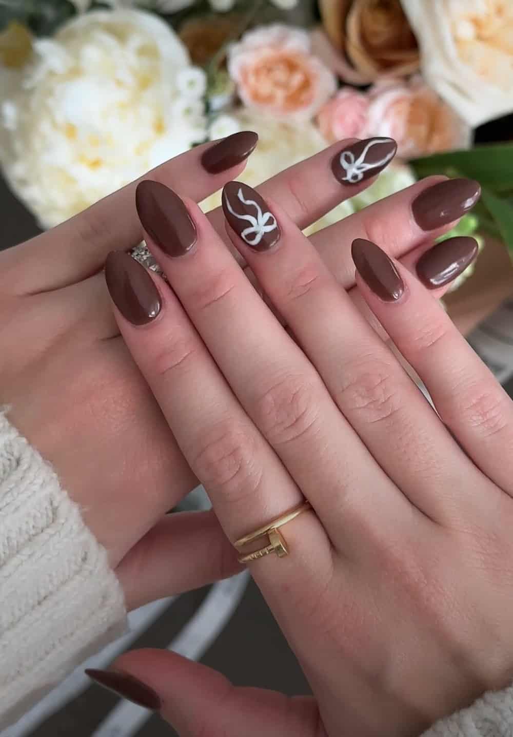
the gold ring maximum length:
19 millimetres
